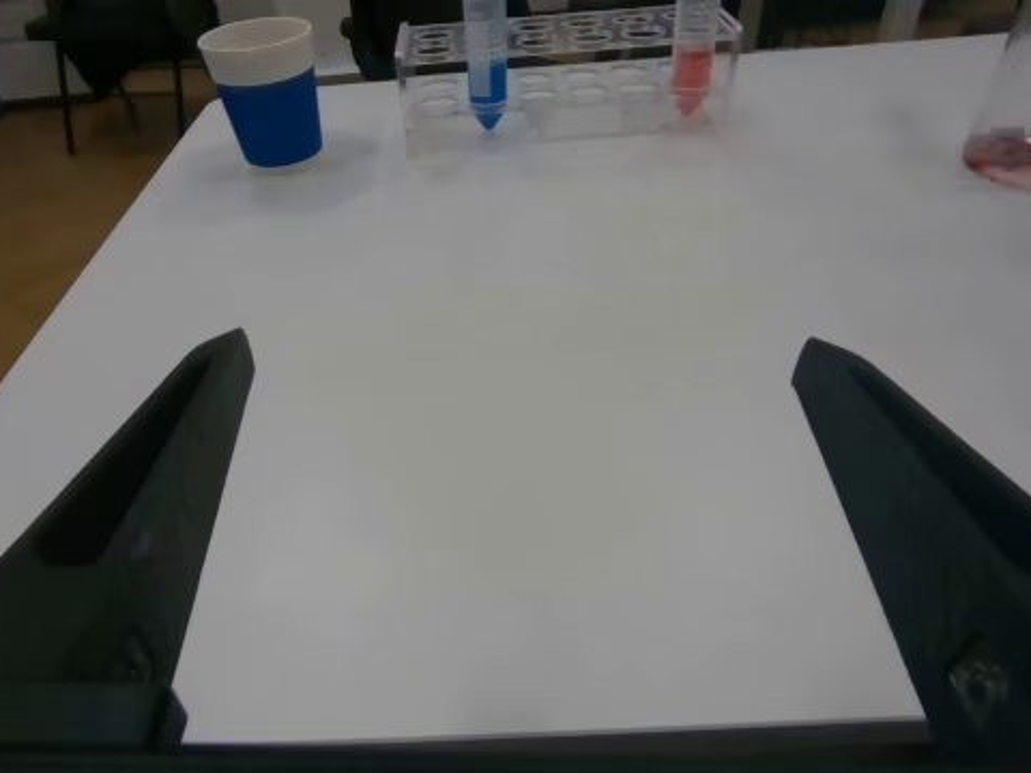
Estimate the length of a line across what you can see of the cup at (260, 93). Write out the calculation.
Physical size ~ 6.5 cm
Edge pixels: (221, 98), (317, 88)
Apparent size = sqrt((317 - 221)**2 + (98 - 88)**2) = 97 px
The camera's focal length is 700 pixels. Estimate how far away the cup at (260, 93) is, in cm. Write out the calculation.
Distance = focal length * physical size / apparent size = 700 * 6.5 / 97 = 46.9 cm
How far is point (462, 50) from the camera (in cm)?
51.0
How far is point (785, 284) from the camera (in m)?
0.368
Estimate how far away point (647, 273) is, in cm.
38.3
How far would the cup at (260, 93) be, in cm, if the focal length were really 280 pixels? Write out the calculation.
Distance = focal length * physical size / apparent size = 280 * 6.5 / 97 = 18.8 cm
